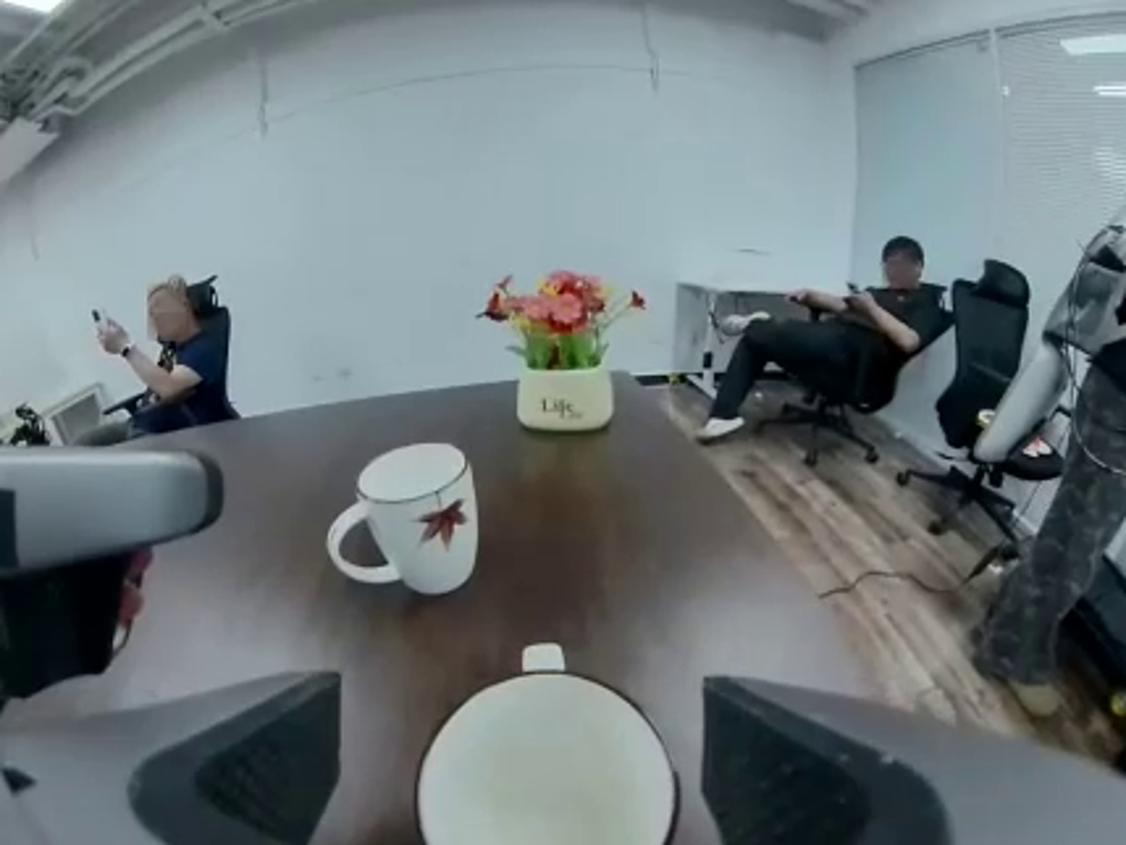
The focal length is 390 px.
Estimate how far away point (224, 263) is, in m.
2.161
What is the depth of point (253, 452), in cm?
53.8
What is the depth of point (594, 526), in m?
0.330
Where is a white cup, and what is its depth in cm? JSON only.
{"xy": [416, 505], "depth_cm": 22.7}
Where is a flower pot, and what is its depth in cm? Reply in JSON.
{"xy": [555, 402], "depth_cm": 46.4}
